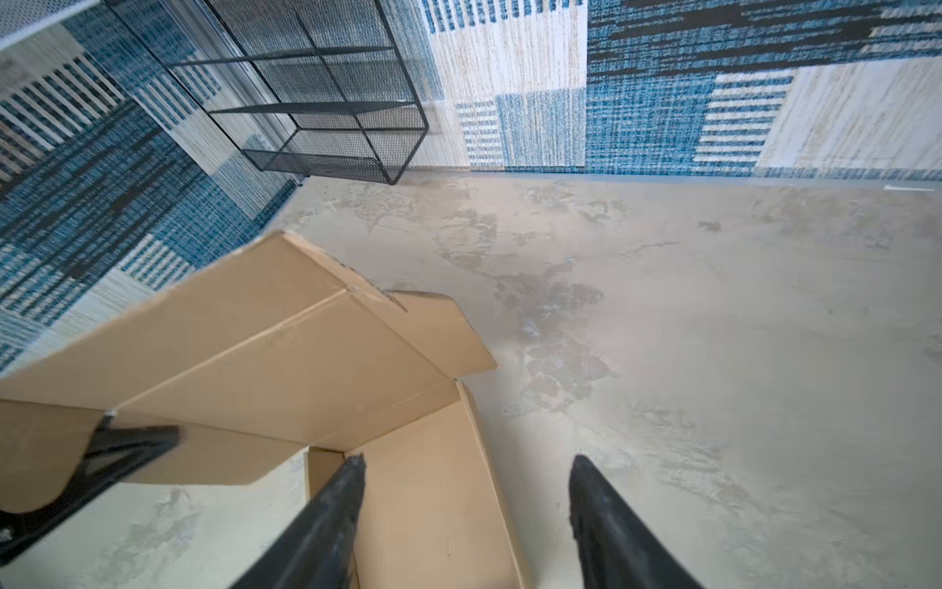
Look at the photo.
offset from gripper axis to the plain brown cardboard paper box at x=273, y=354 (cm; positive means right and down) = -10.6, 2.6
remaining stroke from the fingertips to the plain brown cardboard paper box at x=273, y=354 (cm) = 9.0
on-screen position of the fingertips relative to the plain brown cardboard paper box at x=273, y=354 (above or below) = below
